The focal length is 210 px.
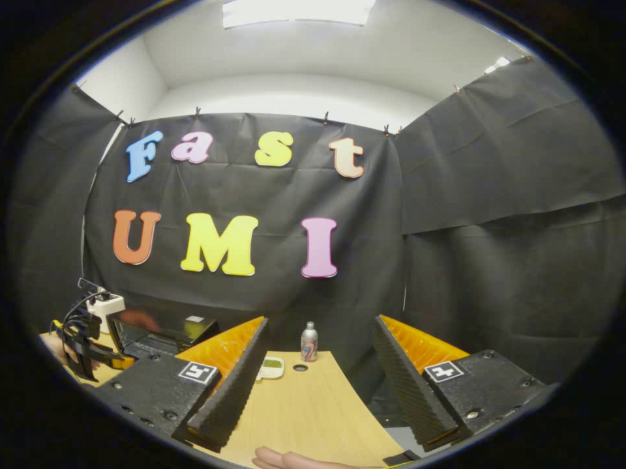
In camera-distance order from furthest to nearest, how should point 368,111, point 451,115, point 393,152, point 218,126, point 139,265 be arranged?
point 368,111 → point 393,152 → point 218,126 → point 139,265 → point 451,115

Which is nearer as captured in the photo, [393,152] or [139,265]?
[139,265]

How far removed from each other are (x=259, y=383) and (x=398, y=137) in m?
1.54

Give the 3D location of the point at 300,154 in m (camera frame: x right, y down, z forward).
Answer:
(-0.069, -0.480, 1.040)

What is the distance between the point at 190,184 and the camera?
2.994 feet

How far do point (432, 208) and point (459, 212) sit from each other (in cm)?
16.6

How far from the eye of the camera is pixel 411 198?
99.5cm

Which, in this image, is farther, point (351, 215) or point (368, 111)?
point (368, 111)

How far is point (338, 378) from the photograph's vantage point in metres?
0.57

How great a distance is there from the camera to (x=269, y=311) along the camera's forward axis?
89.2cm

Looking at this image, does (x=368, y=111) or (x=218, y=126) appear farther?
(x=368, y=111)

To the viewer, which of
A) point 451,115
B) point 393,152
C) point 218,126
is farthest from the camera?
point 393,152

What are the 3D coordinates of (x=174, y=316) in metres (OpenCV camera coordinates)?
(-0.494, 0.324, 0.572)

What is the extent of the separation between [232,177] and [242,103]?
65.7 cm

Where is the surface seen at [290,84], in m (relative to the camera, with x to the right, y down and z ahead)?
(-0.182, -1.314, 1.215)

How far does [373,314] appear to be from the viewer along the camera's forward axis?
96.7 centimetres

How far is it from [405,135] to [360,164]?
371mm

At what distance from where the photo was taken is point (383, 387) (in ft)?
2.95

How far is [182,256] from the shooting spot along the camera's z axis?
0.86 m

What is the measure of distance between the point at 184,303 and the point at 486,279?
1.28 meters

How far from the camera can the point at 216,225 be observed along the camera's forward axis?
0.92m

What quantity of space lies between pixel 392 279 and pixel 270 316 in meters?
0.64

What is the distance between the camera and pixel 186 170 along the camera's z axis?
0.91 m
